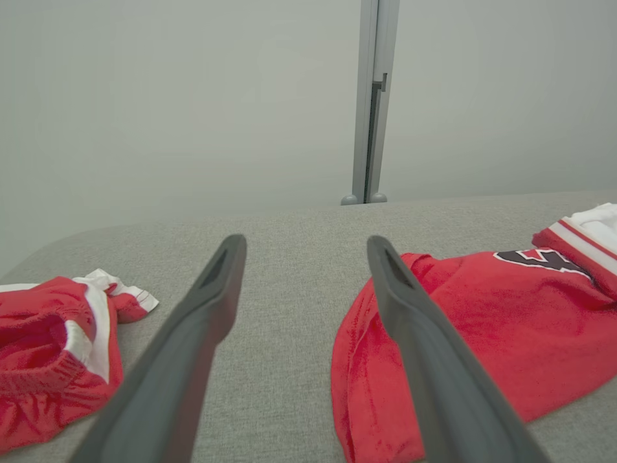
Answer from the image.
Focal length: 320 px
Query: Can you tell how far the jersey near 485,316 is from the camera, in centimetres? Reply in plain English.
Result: From the viewpoint of this photo, the jersey near 485,316 is 22 cm away.
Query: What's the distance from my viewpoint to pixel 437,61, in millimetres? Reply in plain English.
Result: From where the picture was taken, pixel 437,61 is about 594 mm away.
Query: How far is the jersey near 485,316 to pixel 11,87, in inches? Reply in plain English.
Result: The straight-line distance between the jersey near 485,316 and pixel 11,87 is 32 in.
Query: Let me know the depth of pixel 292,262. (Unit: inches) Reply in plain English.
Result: Pixel 292,262 lies at roughly 13 in from the camera.
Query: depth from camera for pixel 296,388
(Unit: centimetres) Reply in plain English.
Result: Measured from the camera, pixel 296,388 is 21 cm away.
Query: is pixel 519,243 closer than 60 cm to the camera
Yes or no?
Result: yes
